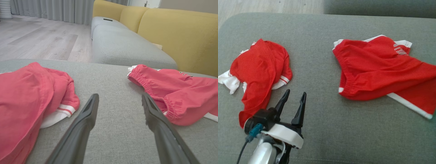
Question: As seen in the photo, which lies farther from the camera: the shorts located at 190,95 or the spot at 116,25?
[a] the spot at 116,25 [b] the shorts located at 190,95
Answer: [a] the spot at 116,25

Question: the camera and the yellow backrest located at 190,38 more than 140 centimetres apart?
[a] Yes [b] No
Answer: [b] No

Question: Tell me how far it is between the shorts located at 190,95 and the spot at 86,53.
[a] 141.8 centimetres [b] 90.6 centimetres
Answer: [a] 141.8 centimetres

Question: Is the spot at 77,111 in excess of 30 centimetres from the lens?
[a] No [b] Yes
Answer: [a] No

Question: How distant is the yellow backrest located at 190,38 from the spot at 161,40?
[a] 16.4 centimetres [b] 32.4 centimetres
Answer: [b] 32.4 centimetres

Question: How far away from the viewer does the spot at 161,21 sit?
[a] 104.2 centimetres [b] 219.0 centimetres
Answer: [a] 104.2 centimetres

